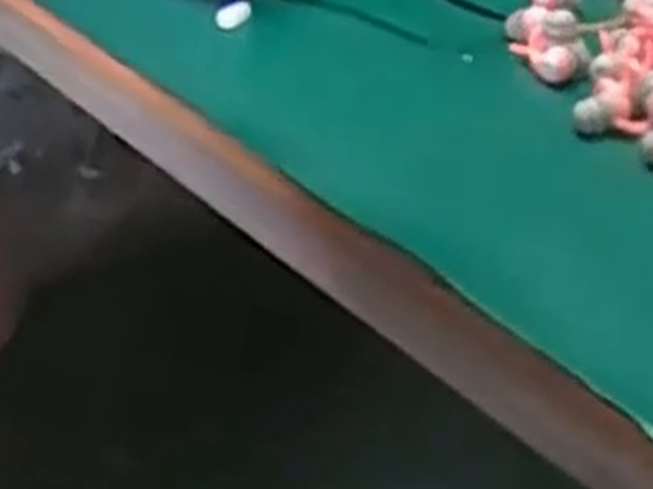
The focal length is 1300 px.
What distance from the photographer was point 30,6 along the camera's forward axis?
583mm

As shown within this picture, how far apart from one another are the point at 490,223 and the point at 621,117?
0.225ft

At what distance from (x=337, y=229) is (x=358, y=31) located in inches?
4.98

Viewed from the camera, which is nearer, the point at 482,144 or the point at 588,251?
the point at 588,251

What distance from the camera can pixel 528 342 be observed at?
0.362 metres

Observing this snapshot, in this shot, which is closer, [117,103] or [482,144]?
[482,144]

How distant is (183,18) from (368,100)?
0.345ft

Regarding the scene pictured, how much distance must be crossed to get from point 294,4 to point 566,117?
15.2cm

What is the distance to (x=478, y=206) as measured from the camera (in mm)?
417

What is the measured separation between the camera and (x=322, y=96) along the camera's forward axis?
488 mm

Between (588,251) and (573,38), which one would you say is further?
(573,38)

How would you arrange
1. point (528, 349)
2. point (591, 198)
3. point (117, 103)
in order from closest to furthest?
point (528, 349)
point (591, 198)
point (117, 103)

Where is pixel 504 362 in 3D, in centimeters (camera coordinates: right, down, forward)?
(5.1, 3.4, 37.5)

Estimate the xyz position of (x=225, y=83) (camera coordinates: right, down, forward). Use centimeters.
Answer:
(-3.8, -6.2, 50.4)

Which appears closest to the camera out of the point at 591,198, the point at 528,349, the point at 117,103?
the point at 528,349

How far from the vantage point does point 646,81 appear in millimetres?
435

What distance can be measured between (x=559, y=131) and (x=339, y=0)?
0.461ft

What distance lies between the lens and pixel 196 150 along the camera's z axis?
0.501 metres

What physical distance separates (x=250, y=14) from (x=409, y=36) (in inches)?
2.89

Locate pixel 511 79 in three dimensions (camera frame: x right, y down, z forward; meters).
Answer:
(0.069, -0.062, 0.482)

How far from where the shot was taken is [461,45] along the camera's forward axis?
0.507 meters

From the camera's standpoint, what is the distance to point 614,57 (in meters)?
0.454

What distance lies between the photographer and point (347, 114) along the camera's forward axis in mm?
477
